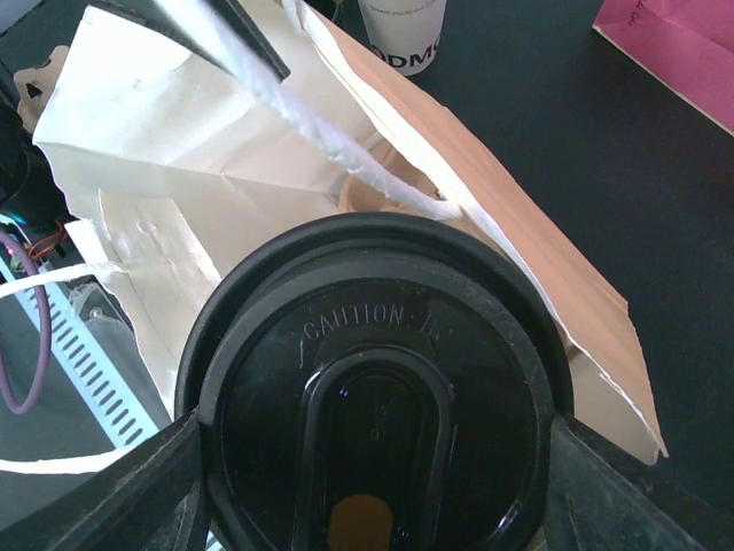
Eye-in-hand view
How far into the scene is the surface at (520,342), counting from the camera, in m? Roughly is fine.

0.09 metres

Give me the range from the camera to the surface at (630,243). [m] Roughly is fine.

0.37 metres

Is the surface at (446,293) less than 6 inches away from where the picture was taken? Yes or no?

Yes

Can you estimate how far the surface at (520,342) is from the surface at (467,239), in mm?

25 millimetres

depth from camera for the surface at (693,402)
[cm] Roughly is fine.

34 centimetres

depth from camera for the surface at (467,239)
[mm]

100 millimetres

